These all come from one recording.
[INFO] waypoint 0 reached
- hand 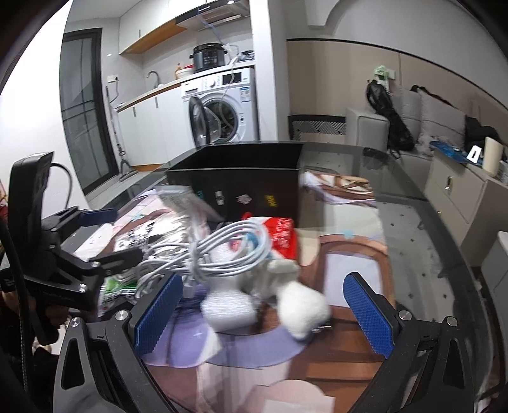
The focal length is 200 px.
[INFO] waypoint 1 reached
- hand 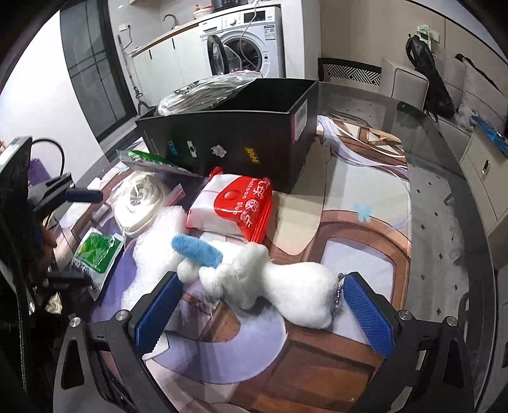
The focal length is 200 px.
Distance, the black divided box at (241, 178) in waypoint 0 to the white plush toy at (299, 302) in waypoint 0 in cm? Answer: Best guess: 14 cm.
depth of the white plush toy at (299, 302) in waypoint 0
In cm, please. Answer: I'd estimate 13 cm.
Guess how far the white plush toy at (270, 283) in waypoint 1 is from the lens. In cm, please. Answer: The depth is 10 cm.
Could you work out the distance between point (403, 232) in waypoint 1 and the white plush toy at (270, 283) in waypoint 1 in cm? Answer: About 12 cm, straight-line.
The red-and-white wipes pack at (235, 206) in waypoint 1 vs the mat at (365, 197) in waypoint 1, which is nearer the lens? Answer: Looks like the red-and-white wipes pack.
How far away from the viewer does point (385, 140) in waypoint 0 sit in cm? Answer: I'd say 86 cm.
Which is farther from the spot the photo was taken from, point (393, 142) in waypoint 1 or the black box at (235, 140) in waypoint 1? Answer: Point (393, 142) in waypoint 1, by depth.
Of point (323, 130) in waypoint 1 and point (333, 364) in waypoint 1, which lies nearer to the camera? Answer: That's point (333, 364) in waypoint 1.
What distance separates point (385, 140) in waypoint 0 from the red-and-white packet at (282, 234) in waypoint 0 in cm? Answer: Best guess: 103 cm.
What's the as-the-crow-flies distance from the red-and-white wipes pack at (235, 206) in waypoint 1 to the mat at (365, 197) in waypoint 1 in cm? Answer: Around 11 cm, point to point.
